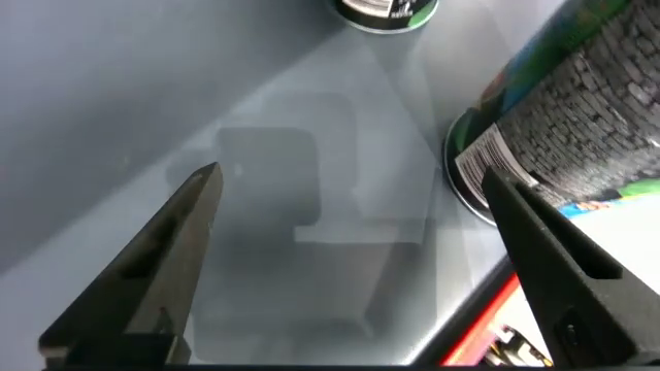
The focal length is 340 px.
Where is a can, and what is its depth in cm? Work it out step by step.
Position in the image: (376, 15)
Edges: (342, 17), (430, 17)
Size in pixels = 430 - 342 = 88 px
Physical size: about 4.7 cm
Depth = focal length * physical size / size in pixels = 340 * 4.7 / 88 = 18.2 cm
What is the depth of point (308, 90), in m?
0.169
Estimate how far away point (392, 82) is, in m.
0.173
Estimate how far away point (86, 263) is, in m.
0.140
